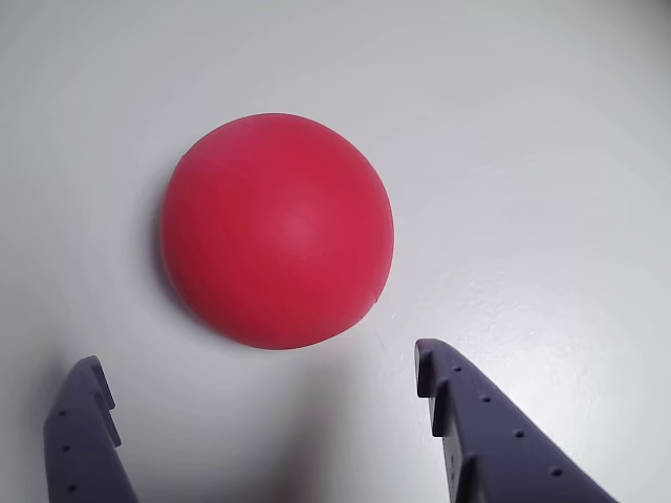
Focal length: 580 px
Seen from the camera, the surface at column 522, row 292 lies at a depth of 19 centimeters.
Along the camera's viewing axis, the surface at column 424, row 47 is 22 centimeters out.
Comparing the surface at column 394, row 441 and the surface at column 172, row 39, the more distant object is the surface at column 172, row 39.
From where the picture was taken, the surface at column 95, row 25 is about 23 centimeters away.
